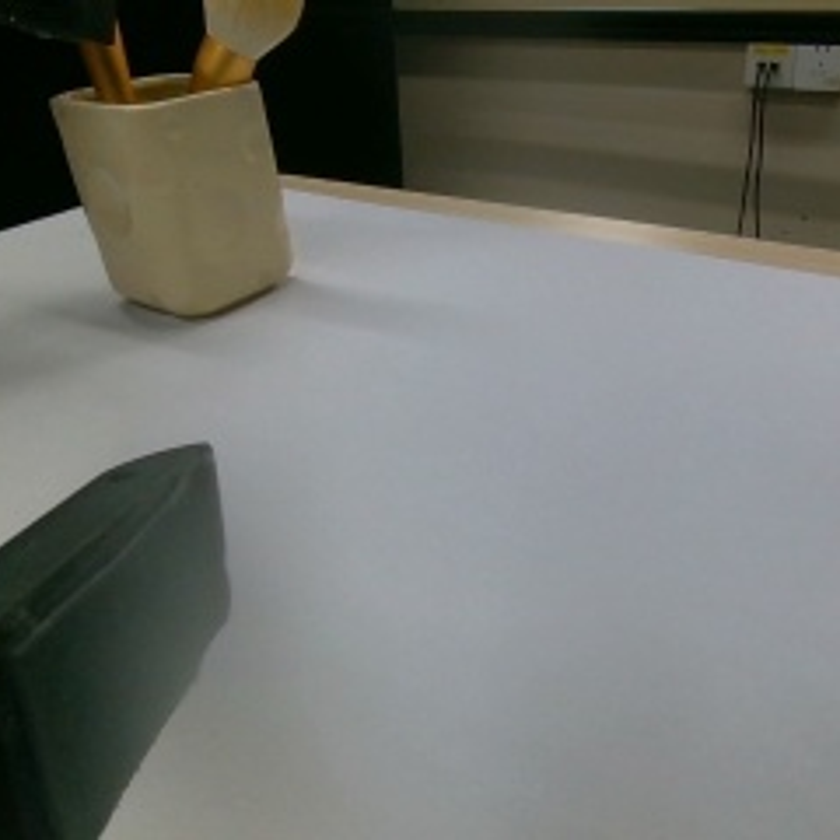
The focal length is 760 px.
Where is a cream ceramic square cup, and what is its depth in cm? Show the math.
Location: (173, 162)
Edges: (88, 214), (279, 173)
Size in pixels = √((279 − 88)² + (214 − 173)²) = 195 px
Physical size ≈ 9.7 cm
Depth = focal length × physical size / size in pixels = 760 × 9.7 / 195 = 37.8 cm
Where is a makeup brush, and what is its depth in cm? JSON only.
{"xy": [229, 57], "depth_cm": 37.5}
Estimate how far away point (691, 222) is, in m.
1.55
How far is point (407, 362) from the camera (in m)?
0.35
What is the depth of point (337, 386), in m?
0.34
